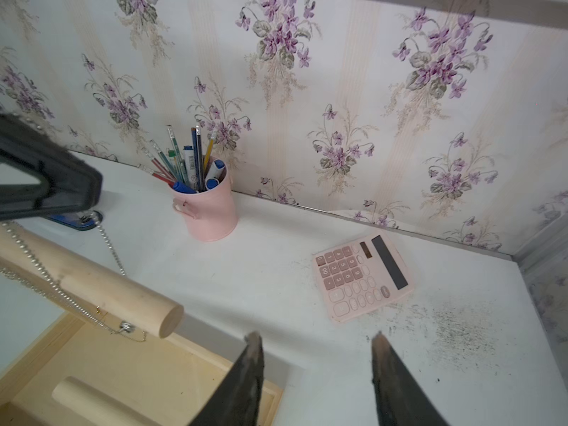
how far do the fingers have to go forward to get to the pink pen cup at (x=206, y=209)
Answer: I'd say 282 millimeters.
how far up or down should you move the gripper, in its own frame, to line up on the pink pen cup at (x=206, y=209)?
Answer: Shift 81 millimeters down.
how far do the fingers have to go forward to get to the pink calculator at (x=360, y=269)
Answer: I'd say 266 millimeters.
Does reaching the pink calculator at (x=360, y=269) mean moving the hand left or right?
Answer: Pretty sure it's right.
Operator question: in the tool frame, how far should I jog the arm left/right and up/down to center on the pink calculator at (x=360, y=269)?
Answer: It's 77 millimeters right and 181 millimeters down.
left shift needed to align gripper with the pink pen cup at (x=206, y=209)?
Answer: Yep
